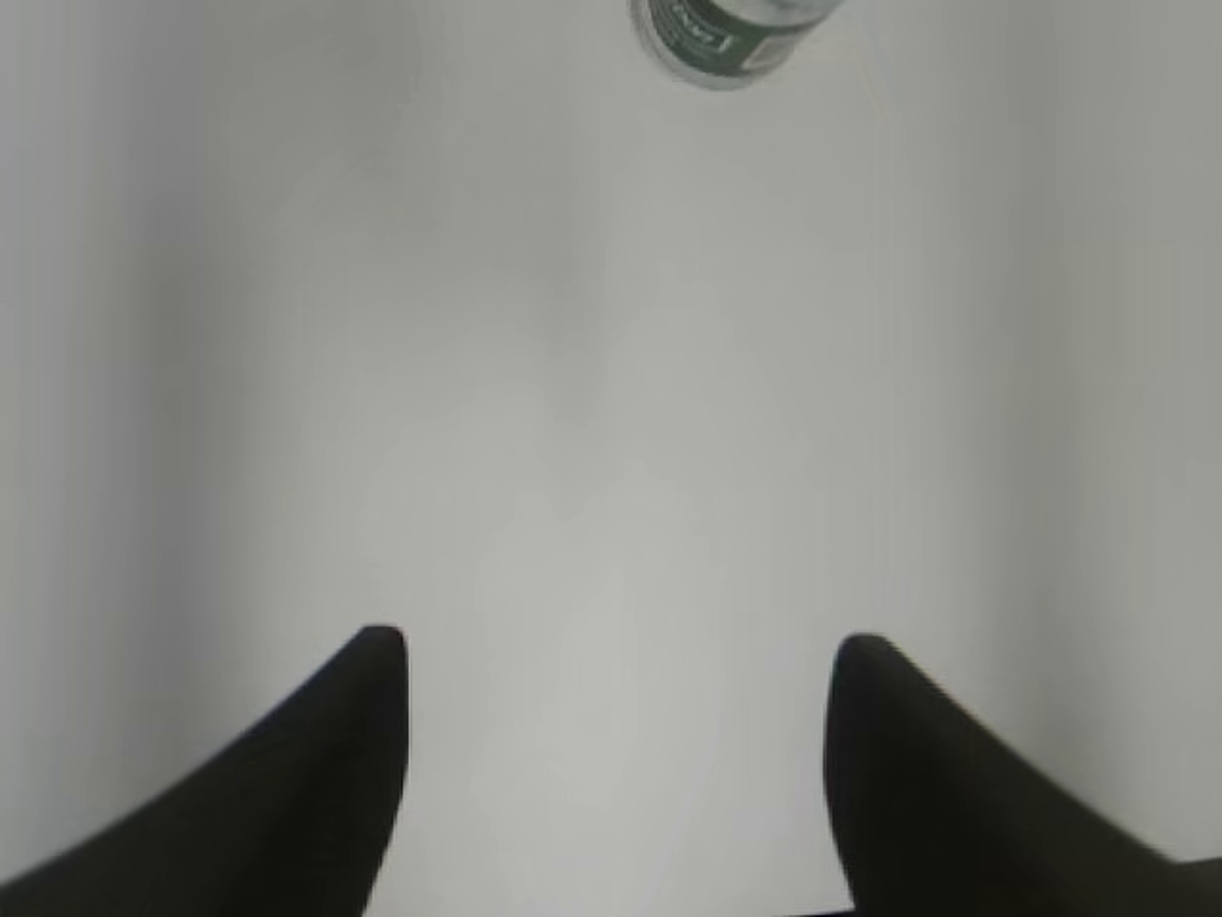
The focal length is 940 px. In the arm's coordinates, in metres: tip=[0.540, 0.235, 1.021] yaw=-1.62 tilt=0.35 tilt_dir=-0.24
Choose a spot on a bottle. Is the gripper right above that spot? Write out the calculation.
Bottle: at (718, 42)
Spot straight below the gripper: (576, 493)
Error right in the picture ≈ 0.045 m
Error up in the picture ≈ 0.153 m
Picture right, in the arm's axes = (cos(yaw), sin(yaw)) = (cos(-1.62), sin(-1.62)) = (-0.049, -0.999)
Picture up, in the arm's axes = (-sin(yaw), cos(yaw)) = (0.999, -0.049)
Move = error right * picture right + error up * picture up = 0.045 * (-0.049, -0.999) + 0.153 * (0.999, -0.049) = (0.151, -0.052) m
New position = tip + move = (0.540, 0.235) + (0.151, -0.052) = (0.691, 0.183) m
Length of the move = sqrt(0.151^2 + (-0.052)^2) = 0.160 m
Lined up (within 0.02 m)? 0.160 >= 0.02, so no
